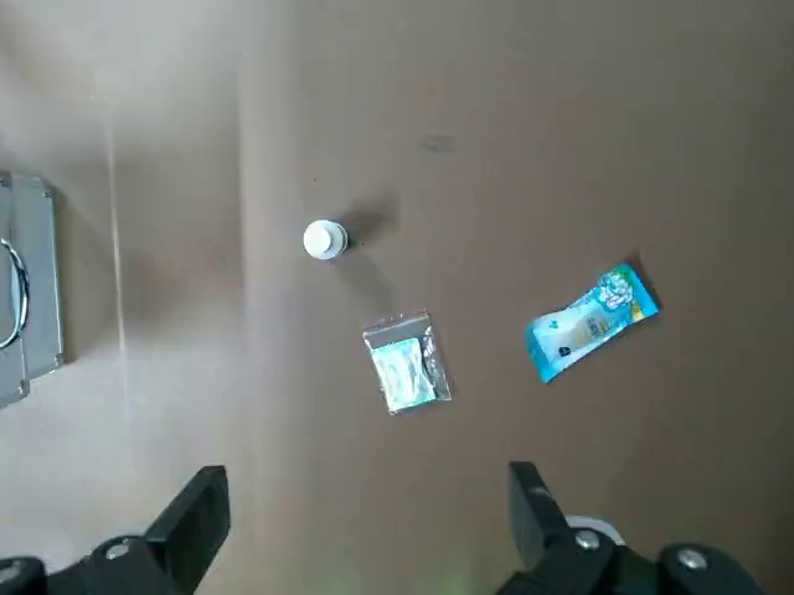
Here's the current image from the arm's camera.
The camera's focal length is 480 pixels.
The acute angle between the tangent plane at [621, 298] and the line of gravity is 87 degrees.
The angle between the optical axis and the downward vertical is 7 degrees.
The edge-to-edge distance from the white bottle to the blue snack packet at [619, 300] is 25.7 cm.
